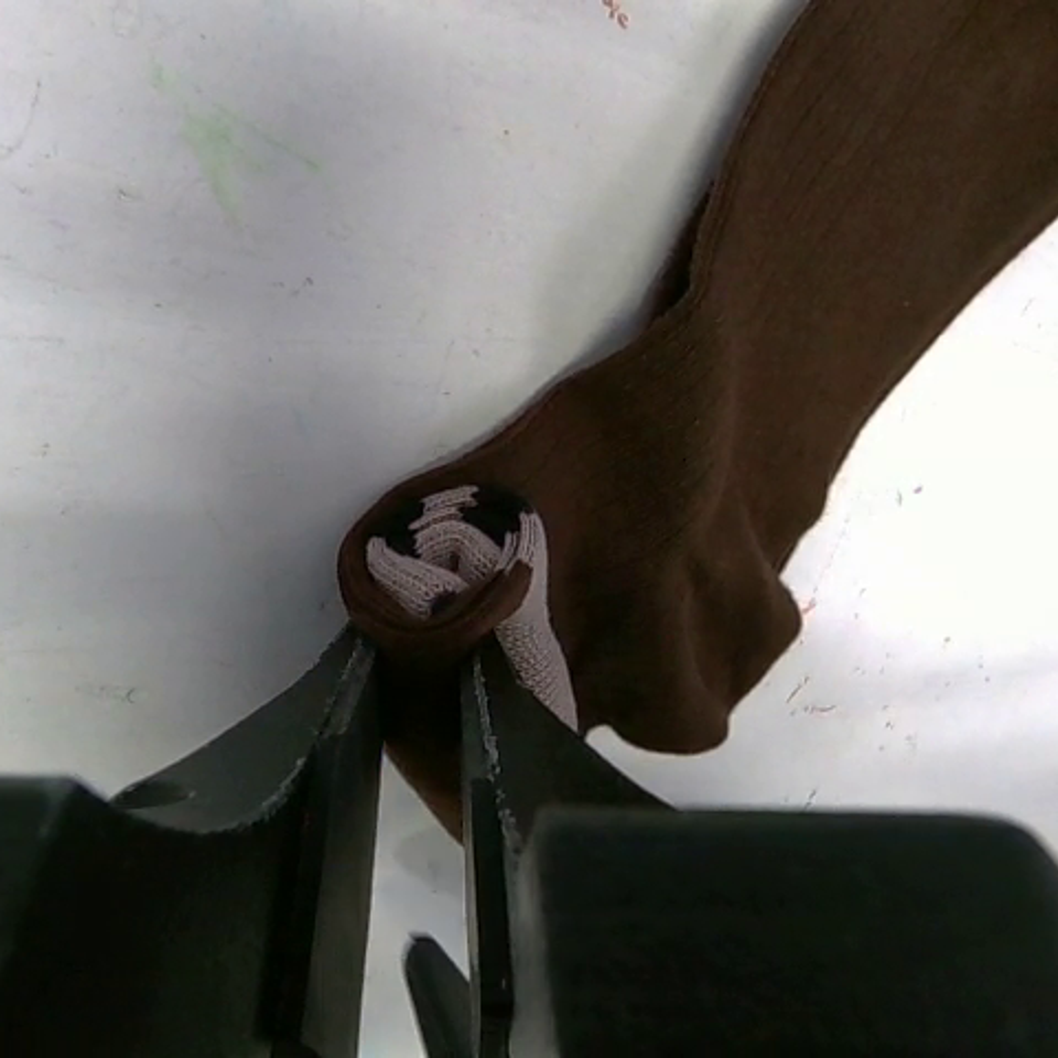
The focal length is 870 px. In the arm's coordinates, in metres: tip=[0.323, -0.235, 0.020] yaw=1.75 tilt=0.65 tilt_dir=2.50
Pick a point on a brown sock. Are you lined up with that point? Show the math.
Brown sock: at (915, 133)
Where the gripper would land if lowered straight down: (425, 637)
Offset right in the picture ≈ 0.104 m
Offset up in the picture ≈ 0.079 m
Picture right, in the arm's axes = (cos(yaw), sin(yaw)) = (cos(1.75), sin(1.75)) = (-0.178, 0.984)
Picture up, in the arm's axes = (-sin(yaw), cos(yaw)) = (-0.984, -0.178)
Move = offset right · picture right + offset up · picture up = 0.104 · (-0.178, 0.984) + 0.079 · (-0.984, -0.178) = (-0.096, 0.088) m
Goal = tip + move = (0.323, -0.235) + (-0.096, 0.088) = (0.227, -0.147) m
Length of the move = √((-0.096)² + 0.088²) = 0.130 m
Lined up (within 0.02 m)? 0.130 ≥ 0.02, so no
